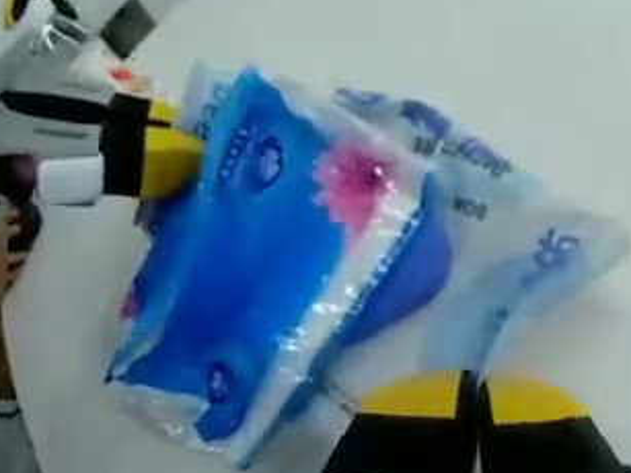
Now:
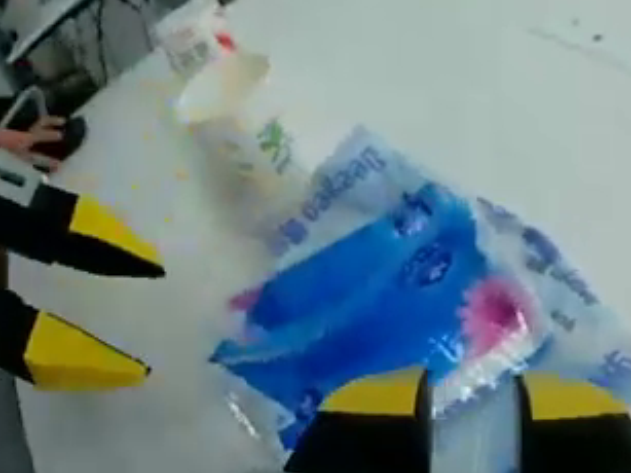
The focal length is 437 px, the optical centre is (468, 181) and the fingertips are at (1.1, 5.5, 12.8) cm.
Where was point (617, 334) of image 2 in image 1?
[546, 206]
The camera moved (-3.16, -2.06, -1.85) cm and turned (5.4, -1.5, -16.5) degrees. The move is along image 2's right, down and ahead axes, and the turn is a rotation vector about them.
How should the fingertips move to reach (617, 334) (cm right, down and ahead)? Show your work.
Match in image 1: (546, 206)
Lens distortion: too large to triangulate
Estimated depth ≈ 19.0 cm
Right of the camera ≈ 7.1 cm
Down from the camera ≈ 7.2 cm
From the fingertips = (right, down, depth) − fingertips = (7.1, 7.2, 19.0) − (1.1, 5.5, 12.8) = (6.0, 1.7, 6.2) cm
Is that point where the fingertips would close? no
